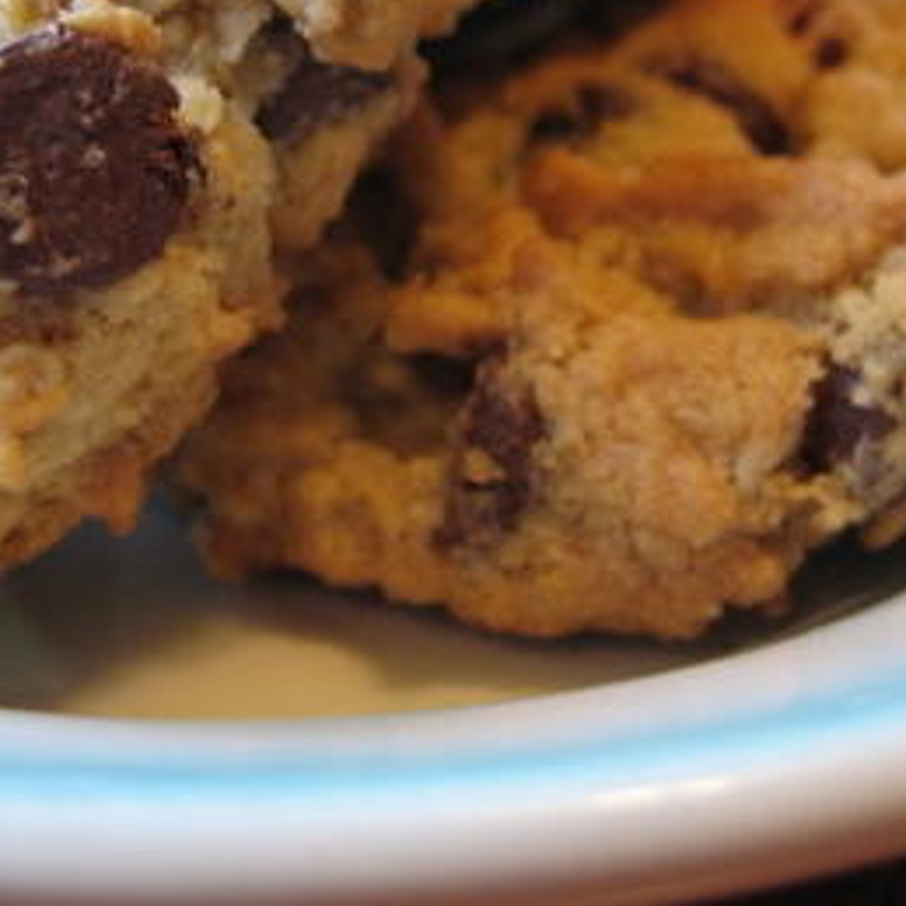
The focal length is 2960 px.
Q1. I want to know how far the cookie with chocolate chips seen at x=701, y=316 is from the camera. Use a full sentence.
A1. The camera's distance to the cookie with chocolate chips seen at x=701, y=316 comes out to 17.3 centimeters.

